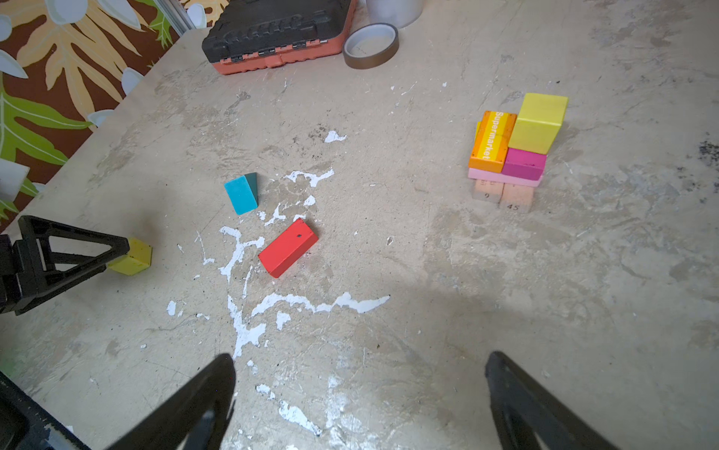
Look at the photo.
Tell me which of pixel (552, 30) and pixel (426, 204) sits nearer to the lens. pixel (426, 204)
How far from the camera would you say the wood block tower at (513, 152) is? [centimetres] No need to be exact. Leave out the unit. 22
Say which is more distant from the camera: pixel (343, 33) or the small yellow cube at (132, 257). pixel (343, 33)
From the viewpoint of this shot, is pixel (139, 63) under 100 cm away? Return a boolean. True
Is pixel (99, 88) more remote from the camera than pixel (233, 222)? Return a boolean. True
What's the z-distance of pixel (325, 218) from the camera? [centimetres] No need to be exact. Leave out the unit. 29
